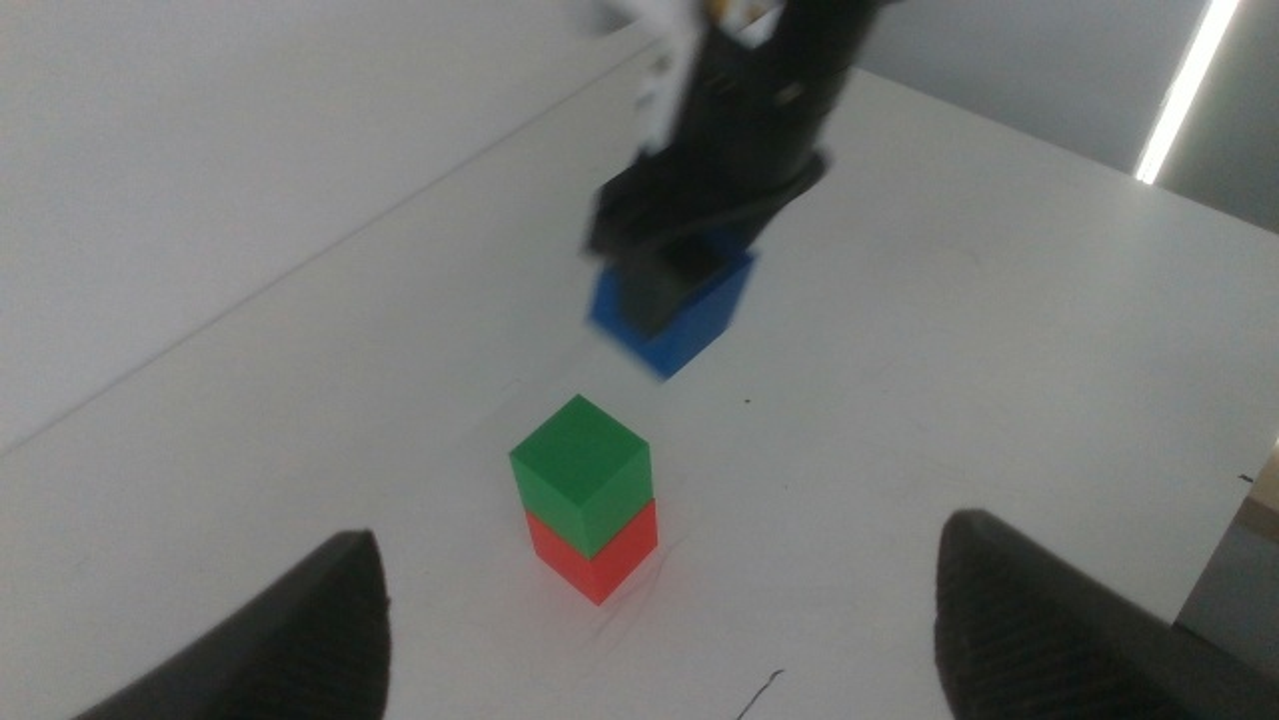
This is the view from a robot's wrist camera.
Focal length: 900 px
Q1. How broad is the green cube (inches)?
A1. Roughly 2.7 inches.

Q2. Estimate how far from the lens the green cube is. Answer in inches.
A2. Roughly 17.6 inches.

